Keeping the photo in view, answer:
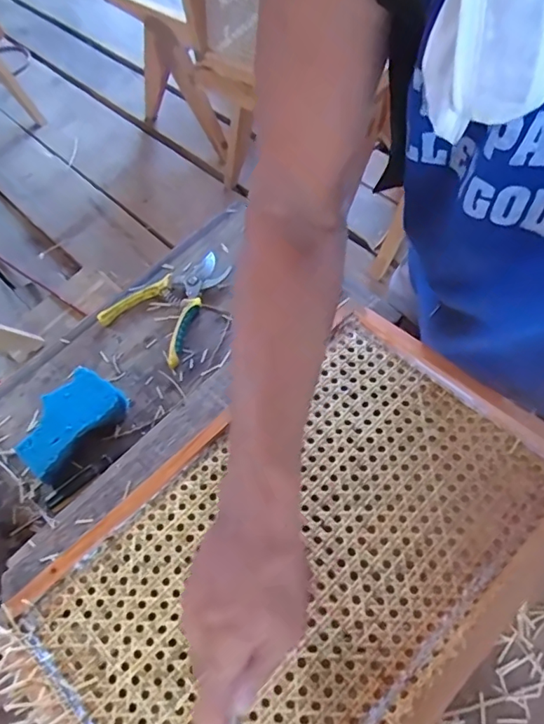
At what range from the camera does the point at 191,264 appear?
0.783 m

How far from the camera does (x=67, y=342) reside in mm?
719

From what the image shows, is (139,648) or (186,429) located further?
(186,429)

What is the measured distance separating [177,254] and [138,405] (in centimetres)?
25.8

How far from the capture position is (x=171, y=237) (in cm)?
186.5

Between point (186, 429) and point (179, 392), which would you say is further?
point (179, 392)

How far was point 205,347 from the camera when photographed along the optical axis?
709 millimetres

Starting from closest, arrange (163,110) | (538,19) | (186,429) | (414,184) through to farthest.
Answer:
(538,19) → (414,184) → (186,429) → (163,110)

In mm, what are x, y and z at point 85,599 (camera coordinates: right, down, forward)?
(-165, 210, 444)

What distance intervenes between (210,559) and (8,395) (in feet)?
1.503

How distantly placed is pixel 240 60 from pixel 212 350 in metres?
1.357

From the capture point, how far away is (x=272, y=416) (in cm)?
35.7

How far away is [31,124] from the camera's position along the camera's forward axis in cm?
240.4

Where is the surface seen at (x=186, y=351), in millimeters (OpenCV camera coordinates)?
(-116, -13, 702)

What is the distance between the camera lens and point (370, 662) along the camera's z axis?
1.315ft

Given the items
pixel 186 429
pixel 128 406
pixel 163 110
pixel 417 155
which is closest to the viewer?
pixel 417 155

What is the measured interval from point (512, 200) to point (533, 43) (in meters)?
0.103

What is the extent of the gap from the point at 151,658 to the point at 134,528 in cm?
11.2

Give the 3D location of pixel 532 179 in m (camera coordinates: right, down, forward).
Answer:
(0.126, -0.088, 0.258)

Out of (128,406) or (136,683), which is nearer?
(136,683)

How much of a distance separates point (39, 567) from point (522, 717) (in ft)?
1.573

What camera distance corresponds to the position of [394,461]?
1.614ft

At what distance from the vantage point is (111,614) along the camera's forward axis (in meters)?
0.436
